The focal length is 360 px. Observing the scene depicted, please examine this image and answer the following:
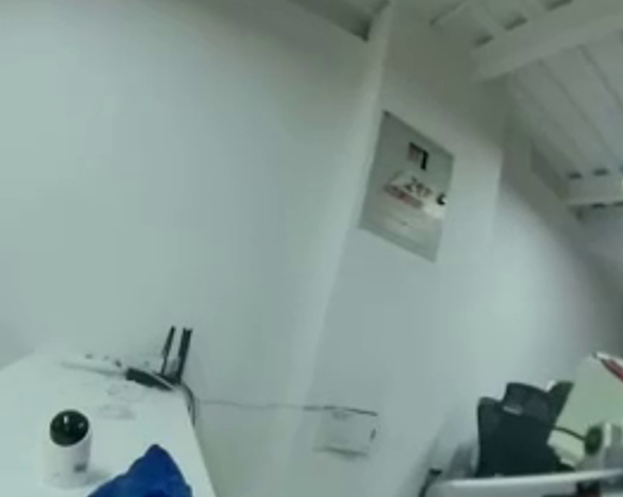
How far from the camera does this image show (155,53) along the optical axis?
1439mm

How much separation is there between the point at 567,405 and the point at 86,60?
2.041 metres

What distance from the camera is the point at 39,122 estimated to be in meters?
1.198

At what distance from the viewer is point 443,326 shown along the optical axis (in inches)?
67.54

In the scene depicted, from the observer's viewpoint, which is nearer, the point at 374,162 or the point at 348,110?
the point at 374,162

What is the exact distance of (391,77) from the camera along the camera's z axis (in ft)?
5.615

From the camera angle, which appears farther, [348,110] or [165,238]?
[348,110]

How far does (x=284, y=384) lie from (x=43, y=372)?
96.8cm

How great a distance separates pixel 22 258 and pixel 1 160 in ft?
1.283

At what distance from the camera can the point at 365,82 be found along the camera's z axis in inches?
70.86

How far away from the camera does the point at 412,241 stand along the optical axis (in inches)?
65.41

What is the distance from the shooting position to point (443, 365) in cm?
170.1

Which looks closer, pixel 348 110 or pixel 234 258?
pixel 234 258

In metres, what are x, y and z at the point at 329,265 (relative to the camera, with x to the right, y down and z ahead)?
(0.074, 0.067, 1.517)

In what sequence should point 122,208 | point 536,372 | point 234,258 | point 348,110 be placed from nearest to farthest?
point 122,208, point 234,258, point 348,110, point 536,372

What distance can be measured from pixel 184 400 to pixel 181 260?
0.595 metres

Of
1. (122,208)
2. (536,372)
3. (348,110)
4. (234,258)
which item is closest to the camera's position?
(122,208)

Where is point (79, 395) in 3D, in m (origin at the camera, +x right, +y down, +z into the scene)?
(-0.617, 0.358, 0.769)

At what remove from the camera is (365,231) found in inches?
60.80

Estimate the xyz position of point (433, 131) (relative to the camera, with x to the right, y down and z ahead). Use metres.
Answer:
(0.587, -0.579, 1.799)

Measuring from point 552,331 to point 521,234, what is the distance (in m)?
0.843

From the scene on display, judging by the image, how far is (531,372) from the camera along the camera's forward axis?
2364mm

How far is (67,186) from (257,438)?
1325mm
